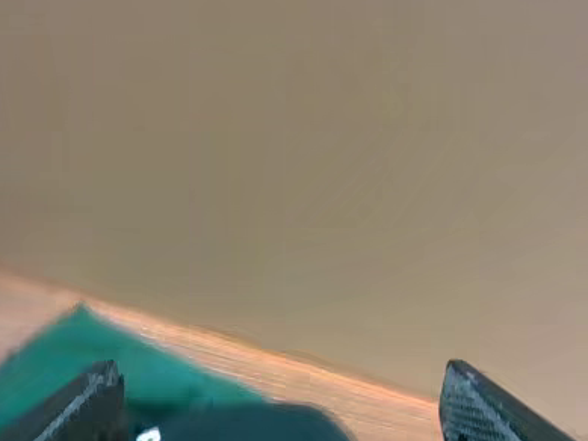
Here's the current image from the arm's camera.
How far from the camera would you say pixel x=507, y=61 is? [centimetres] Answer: approximately 24.2 cm
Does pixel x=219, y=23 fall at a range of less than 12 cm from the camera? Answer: no
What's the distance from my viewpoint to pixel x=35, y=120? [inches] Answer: approximately 12.4 in
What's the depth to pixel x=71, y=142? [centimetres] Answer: approximately 32.3 cm
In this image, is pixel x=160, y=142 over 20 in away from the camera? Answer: no
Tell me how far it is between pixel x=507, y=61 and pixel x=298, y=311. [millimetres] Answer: approximately 239 mm
